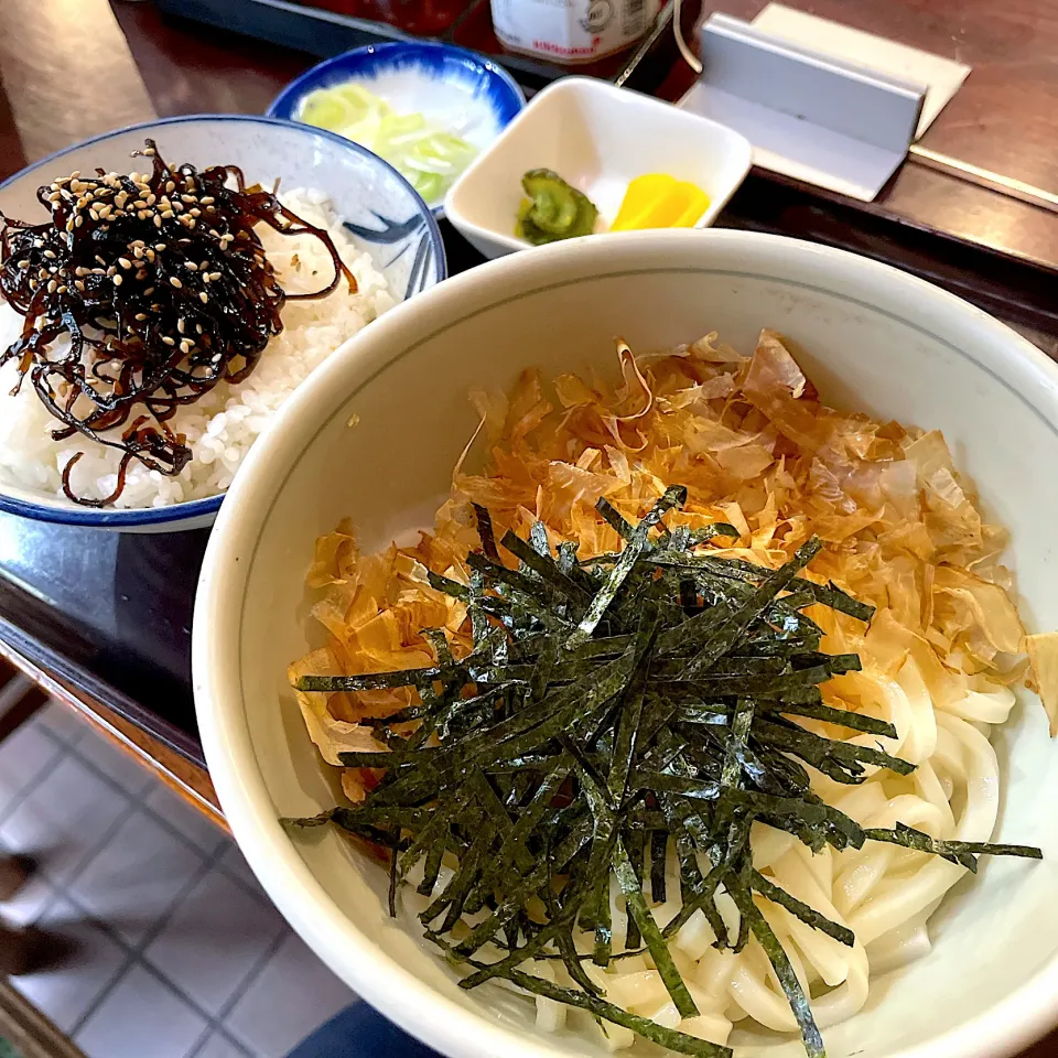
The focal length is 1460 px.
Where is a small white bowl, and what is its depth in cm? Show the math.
Position in the image: (594, 157)
Endpoints: (453, 185), (744, 137)
Apparent size = √((744 - 453)² + (185 - 137)²) = 295 px
True size ≈ 10.1 cm
Depth = focal length · true size / apparent size = 1460 · 10.1 / 295 = 50.0 cm
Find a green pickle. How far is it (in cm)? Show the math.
Position in the image: (552, 209)
Endpoints: (524, 198), (594, 228)
Apparent size = √((594 - 524)² + (228 - 198)²) = 76 px
True size ≈ 2.6 cm
Depth = focal length · true size / apparent size = 1460 · 2.6 / 76 = 49.9 cm
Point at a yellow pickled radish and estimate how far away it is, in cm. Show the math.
Position in the image: (659, 204)
Endpoints: (617, 212), (708, 196)
Apparent size = √((708 - 617)² + (212 - 196)²) = 92 px
True size ≈ 3.0 cm
Depth = focal length · true size / apparent size = 1460 · 3.0 / 92 = 47.6 cm
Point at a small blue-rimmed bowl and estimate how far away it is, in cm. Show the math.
Position in the image: (420, 88)
Endpoints: (292, 82), (524, 101)
Apparent size = √((524 - 292)² + (101 - 82)²) = 233 px
True size ≈ 8.7 cm
Depth = focal length · true size / apparent size = 1460 · 8.7 / 233 = 54.5 cm
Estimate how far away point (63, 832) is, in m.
0.63
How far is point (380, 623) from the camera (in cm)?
36.3
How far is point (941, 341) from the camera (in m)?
0.36
